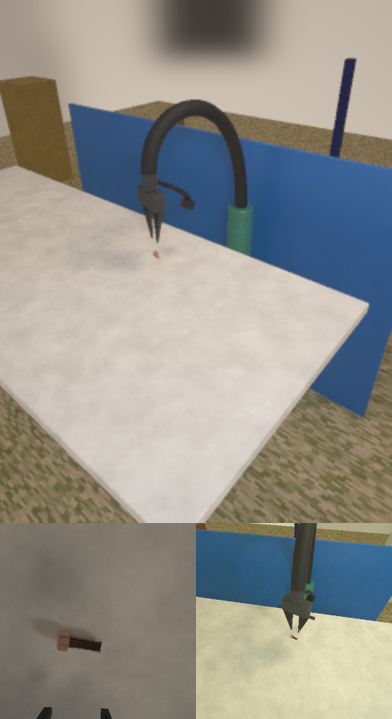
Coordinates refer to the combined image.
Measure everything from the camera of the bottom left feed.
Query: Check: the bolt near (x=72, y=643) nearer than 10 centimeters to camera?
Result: no
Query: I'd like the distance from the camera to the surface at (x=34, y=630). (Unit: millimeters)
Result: 166 millimeters
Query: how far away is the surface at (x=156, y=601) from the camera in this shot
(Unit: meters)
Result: 0.149 meters
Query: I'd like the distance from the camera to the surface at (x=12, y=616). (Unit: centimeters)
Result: 16.1 centimeters
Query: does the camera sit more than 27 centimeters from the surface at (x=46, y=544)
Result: no
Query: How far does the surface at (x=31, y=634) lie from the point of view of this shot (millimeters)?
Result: 168 millimeters
